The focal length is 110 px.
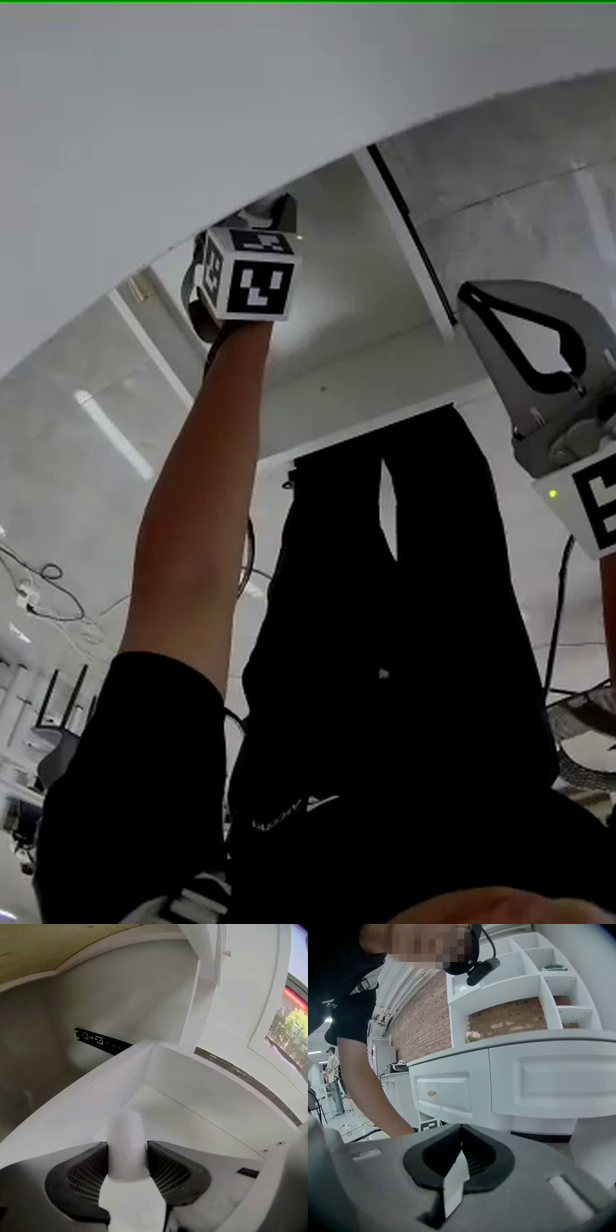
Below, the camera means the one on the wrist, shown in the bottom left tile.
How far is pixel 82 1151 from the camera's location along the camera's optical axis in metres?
0.065

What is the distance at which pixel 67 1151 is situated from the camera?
5.7cm

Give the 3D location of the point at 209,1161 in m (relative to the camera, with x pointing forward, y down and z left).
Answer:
(0.055, 0.051, -0.038)

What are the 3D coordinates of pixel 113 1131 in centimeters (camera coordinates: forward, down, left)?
(9.5, 5.6, 4.0)

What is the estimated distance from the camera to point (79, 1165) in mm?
46

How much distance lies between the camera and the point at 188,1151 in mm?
77

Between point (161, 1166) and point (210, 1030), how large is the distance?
1029 millimetres

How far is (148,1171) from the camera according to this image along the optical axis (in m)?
0.088

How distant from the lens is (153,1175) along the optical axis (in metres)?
0.085

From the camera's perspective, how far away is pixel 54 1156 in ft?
0.137

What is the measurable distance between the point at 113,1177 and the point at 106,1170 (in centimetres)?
1.8

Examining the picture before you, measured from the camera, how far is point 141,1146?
9.4cm

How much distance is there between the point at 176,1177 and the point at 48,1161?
3.69 inches

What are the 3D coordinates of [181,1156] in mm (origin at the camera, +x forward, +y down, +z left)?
(68, 57, -24)

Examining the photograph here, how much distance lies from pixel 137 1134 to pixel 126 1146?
17mm

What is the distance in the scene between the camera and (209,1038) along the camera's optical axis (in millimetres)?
886
